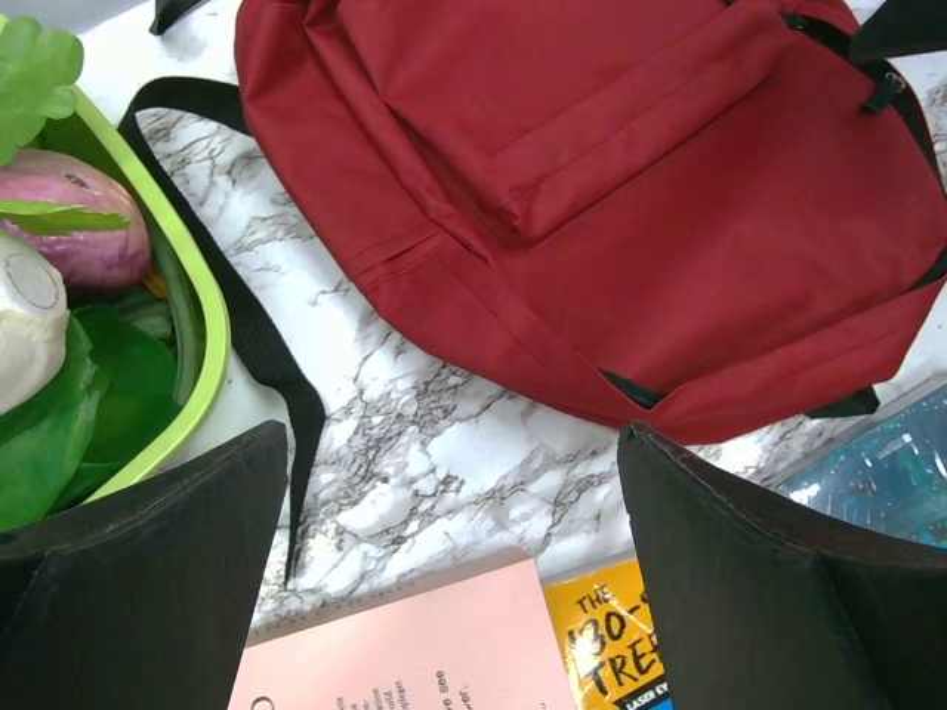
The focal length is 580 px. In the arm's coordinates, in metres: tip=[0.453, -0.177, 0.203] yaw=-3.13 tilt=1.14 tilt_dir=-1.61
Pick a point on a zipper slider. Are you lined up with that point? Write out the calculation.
Zipper slider: at (892, 85)
Going straight down, the gripper lands at: (434, 479)
Error right in the image ≈ 0.276 m
Error up in the image ≈ 0.232 m
Image right, in the arm's axes = (cos(yaw), sin(yaw)) = (cos(-3.13), sin(-3.13)) = (-1.000, -0.012)
Image up, in the arm's axes = (-sin(yaw), cos(yaw)) = (0.012, -1.000)
Move = error right × image right + error up × image up = 0.276 × (-1.000, -0.012) + 0.232 × (0.012, -1.000) = (-0.273, -0.235) m
New position = tip + move = (0.453, -0.177) + (-0.273, -0.235) = (0.180, -0.412) m
Length of the move = √((-0.273)² + (-0.235)²) = 0.360 m
Lined up (within 0.02 m)? 0.360 ≥ 0.02, so no
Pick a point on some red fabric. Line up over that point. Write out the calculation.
Red fabric: at (645, 191)
Going straight down, the gripper lands at: (434, 479)
Error right in the image ≈ 0.124 m
Error up in the image ≈ 0.168 m
Image right, in the arm's axes = (cos(yaw), sin(yaw)) = (cos(-3.13), sin(-3.13)) = (-1.000, -0.012)
Image up, in the arm's axes = (-sin(yaw), cos(yaw)) = (0.012, -1.000)
Move = error right × image right + error up × image up = 0.124 × (-1.000, -0.012) + 0.168 × (0.012, -1.000) = (-0.122, -0.169) m
New position = tip + move = (0.453, -0.177) + (-0.122, -0.169) = (0.331, -0.346) m
Length of the move = √((-0.122)² + (-0.169)²) = 0.208 m
Lined up already (within 0.02 m)? 0.208 ≥ 0.02, so no
